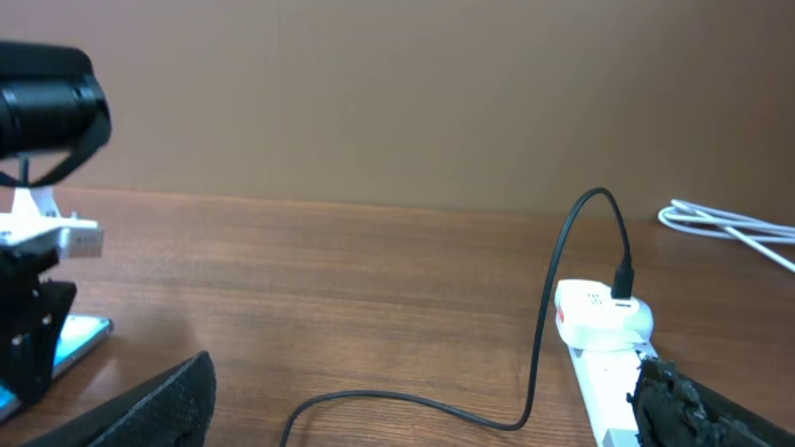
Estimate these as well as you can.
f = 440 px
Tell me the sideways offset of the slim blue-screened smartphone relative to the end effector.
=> 11.1 inches left.
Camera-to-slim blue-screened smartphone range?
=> 14.1 inches.
